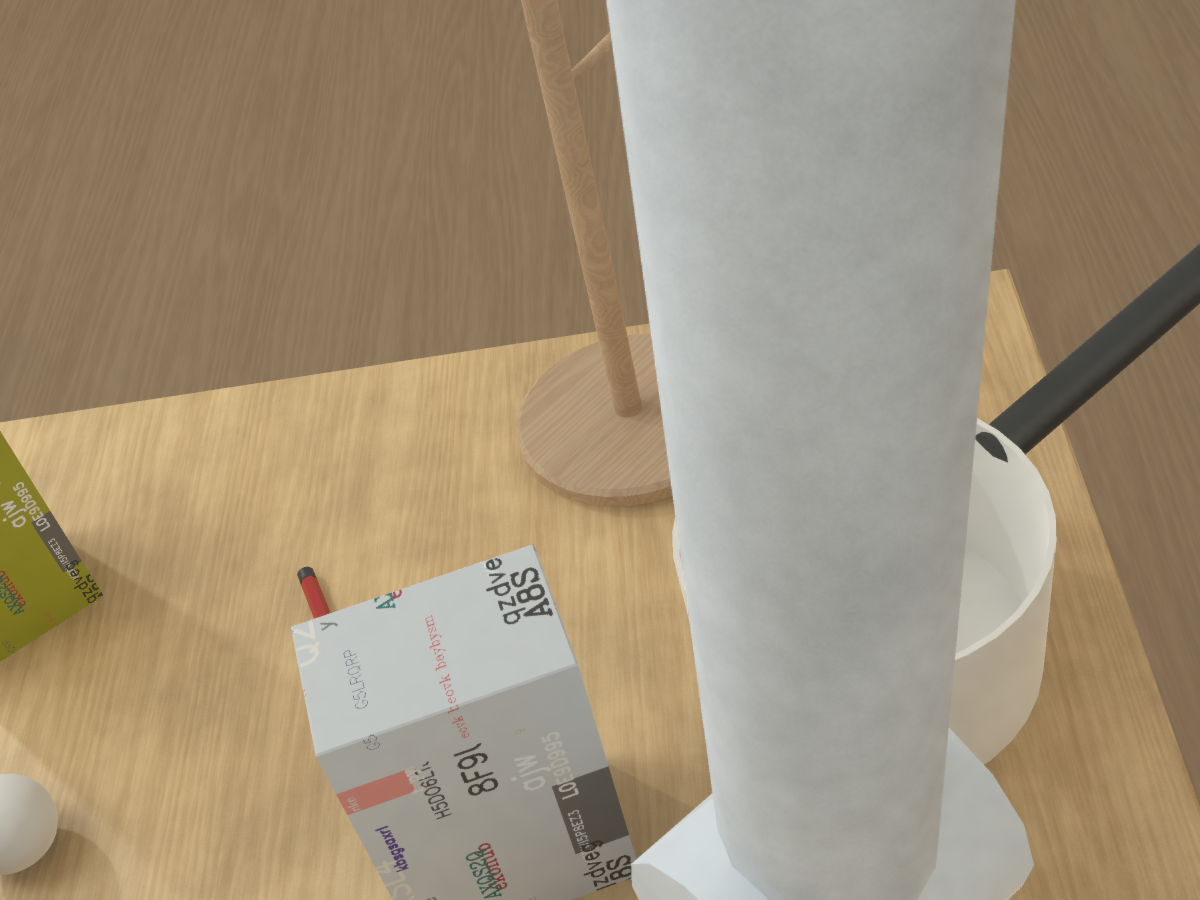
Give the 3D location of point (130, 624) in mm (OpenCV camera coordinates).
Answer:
(-261, 97, 856)

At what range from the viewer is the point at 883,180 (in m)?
0.283

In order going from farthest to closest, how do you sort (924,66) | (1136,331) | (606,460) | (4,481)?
(606,460), (4,481), (1136,331), (924,66)

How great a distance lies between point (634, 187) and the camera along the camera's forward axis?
1.068ft

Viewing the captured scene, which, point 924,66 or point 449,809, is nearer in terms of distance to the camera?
point 924,66

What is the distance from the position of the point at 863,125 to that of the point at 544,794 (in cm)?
41.6

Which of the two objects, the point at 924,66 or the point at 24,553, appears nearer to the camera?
the point at 924,66

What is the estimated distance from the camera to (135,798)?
772 mm

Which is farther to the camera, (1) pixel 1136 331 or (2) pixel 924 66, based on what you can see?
(1) pixel 1136 331

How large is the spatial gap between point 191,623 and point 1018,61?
172.6cm

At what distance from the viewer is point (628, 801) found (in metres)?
0.723

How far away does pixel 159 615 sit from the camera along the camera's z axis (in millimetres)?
857

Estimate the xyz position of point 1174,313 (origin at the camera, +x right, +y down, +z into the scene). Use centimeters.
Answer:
(27.4, -6.5, 73.4)

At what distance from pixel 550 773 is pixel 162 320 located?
1.645m

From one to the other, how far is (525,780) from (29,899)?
0.932 feet

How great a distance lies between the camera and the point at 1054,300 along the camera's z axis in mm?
1852

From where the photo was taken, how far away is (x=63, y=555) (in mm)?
844

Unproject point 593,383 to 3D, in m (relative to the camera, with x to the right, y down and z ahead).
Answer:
(-0.004, -0.039, 0.909)

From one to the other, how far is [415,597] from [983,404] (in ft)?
1.269

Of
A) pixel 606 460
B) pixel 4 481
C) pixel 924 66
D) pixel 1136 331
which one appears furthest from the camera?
pixel 606 460

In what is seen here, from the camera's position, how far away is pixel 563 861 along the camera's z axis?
66.9 cm

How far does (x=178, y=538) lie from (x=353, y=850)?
0.253 meters

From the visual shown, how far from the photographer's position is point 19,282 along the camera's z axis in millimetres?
2255
